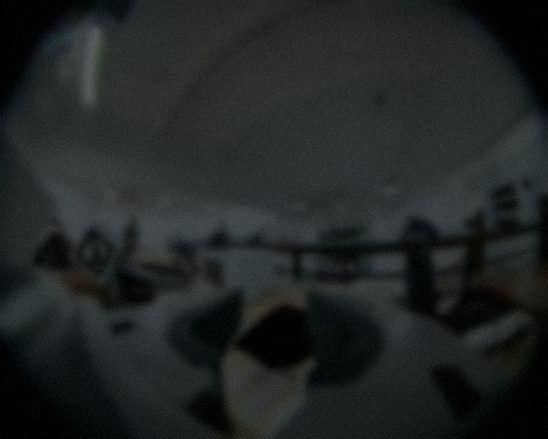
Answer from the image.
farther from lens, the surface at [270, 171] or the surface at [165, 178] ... The surface at [270, 171].
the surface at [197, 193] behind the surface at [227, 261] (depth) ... 2.3 m.
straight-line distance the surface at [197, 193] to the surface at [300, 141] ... 2.9 m.
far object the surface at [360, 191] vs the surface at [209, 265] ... The surface at [360, 191].
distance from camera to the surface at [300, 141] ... 2.8 m.
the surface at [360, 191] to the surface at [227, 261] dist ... 6.1 m.
